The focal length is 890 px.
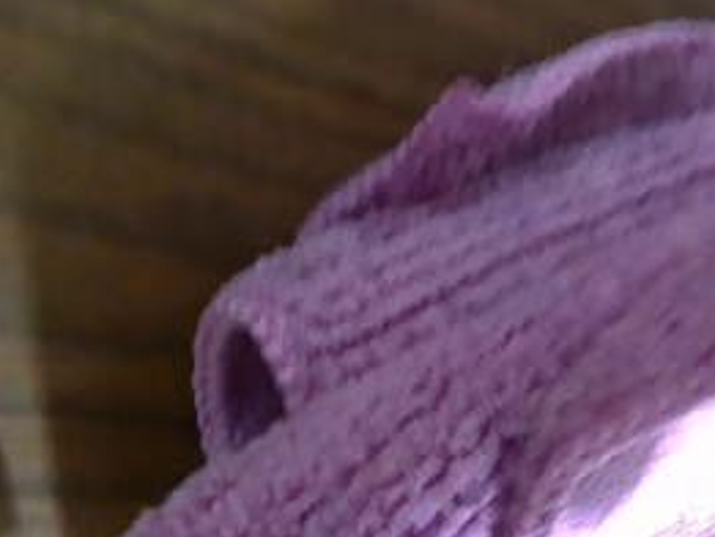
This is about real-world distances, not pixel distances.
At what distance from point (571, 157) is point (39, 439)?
7.4 cm

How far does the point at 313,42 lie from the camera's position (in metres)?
0.108

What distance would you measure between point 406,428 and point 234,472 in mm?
16

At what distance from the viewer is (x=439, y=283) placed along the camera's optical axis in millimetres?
95

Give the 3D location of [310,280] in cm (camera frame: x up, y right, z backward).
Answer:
(-0.1, -0.5, -9.6)

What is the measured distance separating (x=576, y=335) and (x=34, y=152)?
5.8 centimetres

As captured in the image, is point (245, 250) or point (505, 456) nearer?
point (505, 456)

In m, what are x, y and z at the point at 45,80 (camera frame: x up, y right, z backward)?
(0.019, -0.031, -0.090)

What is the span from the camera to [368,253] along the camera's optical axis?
100 mm

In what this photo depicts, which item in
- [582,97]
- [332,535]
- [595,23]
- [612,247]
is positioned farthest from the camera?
[595,23]

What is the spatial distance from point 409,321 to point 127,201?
0.034 m

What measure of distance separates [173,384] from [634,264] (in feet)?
0.186

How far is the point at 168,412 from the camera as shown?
0.111m

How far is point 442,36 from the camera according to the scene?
12.0cm

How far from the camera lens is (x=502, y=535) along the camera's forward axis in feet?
0.262

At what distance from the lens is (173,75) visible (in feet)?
0.322

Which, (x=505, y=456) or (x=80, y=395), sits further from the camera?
(x=80, y=395)

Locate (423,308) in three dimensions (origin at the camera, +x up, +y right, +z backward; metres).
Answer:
(-0.004, 0.007, -0.093)

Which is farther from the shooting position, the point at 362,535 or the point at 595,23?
the point at 595,23

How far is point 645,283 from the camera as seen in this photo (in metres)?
0.093

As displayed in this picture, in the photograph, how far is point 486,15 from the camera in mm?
124

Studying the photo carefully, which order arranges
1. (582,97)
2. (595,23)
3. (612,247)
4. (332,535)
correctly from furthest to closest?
(595,23), (582,97), (612,247), (332,535)

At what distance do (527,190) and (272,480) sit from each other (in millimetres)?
50
